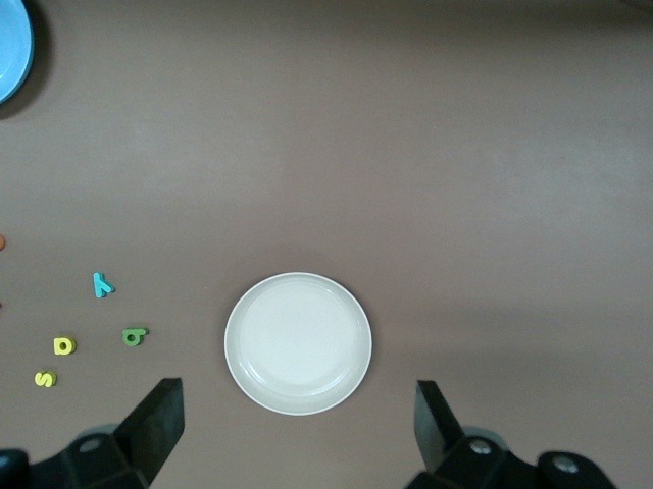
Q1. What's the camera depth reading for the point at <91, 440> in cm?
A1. 10.7 cm

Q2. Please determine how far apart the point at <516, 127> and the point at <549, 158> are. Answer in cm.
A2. 6.1 cm

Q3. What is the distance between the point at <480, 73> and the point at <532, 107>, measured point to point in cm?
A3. 8.4 cm

